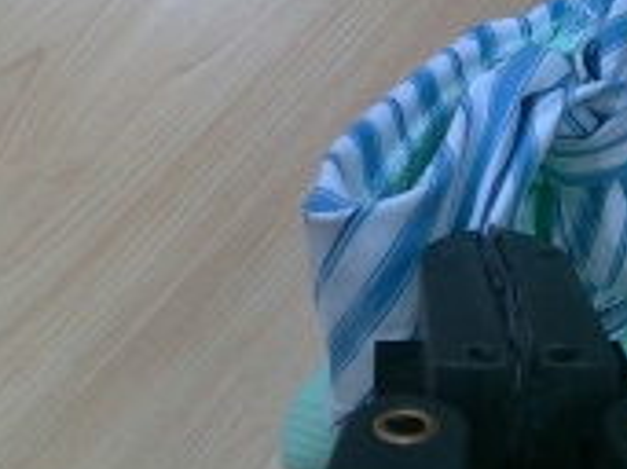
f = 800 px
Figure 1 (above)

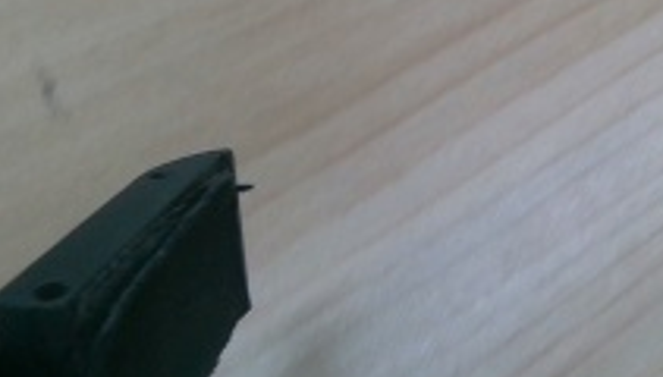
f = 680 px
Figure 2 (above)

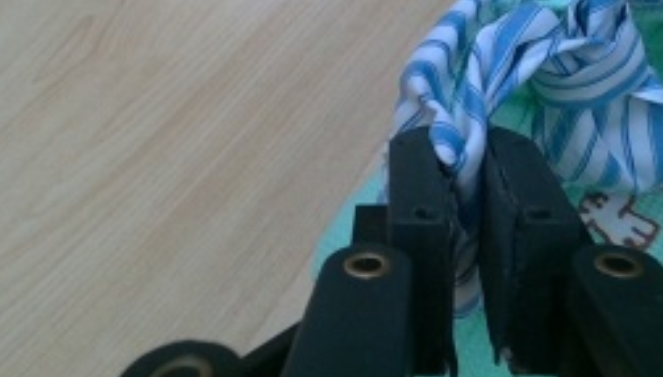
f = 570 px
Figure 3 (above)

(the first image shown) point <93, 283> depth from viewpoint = 230 mm.
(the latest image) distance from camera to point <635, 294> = 60 mm.
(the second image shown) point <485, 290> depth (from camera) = 133 mm.
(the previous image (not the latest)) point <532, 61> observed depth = 152 mm.
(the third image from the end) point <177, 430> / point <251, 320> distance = 33 mm.
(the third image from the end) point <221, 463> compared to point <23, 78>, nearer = Point <221, 463>.
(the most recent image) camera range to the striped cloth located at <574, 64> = 101 mm.
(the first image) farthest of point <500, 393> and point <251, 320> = Point <251, 320>.
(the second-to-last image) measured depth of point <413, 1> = 163 mm.
